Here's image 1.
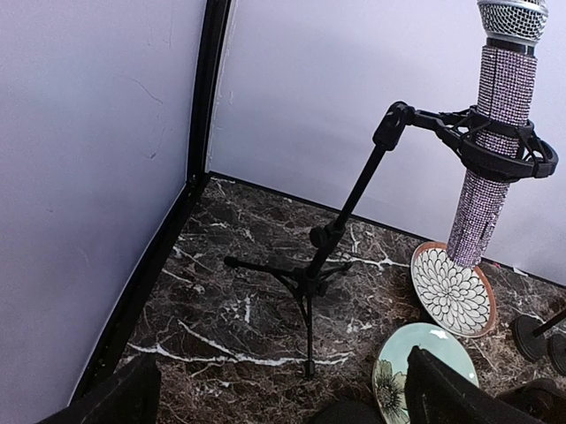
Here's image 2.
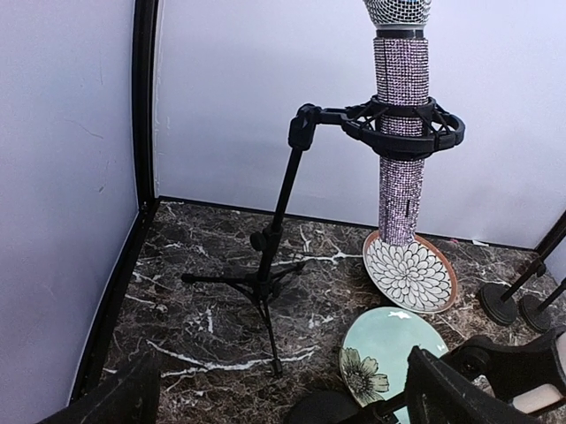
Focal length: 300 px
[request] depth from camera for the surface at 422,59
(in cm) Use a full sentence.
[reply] The z-distance from the camera to the surface at 422,59 is 17.7 cm.
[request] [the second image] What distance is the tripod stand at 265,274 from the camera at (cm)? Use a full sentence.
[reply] The z-distance from the camera to the tripod stand at 265,274 is 38.4 cm.
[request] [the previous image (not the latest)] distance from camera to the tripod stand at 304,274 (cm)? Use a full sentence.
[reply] The tripod stand at 304,274 sits 37.4 cm from the camera.
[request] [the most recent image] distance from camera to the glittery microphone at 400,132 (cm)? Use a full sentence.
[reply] Measured from the camera, the glittery microphone at 400,132 is 20.7 cm away.
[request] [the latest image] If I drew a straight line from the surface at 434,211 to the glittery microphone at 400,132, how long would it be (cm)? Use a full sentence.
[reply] The 3D distance between the surface at 434,211 and the glittery microphone at 400,132 comes to 52.5 cm.
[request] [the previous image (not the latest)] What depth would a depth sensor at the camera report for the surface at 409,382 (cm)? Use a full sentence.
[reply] The camera is separated from the surface at 409,382 by 8.7 cm.
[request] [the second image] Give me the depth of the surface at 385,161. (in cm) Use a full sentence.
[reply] The camera's distance to the surface at 385,161 comes out to 23.1 cm.
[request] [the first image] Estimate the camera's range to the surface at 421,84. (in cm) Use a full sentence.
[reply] The surface at 421,84 lies at roughly 41.7 cm from the camera.
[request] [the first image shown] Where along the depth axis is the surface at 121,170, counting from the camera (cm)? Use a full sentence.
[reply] The surface at 121,170 appears at a camera distance of 31.8 cm.
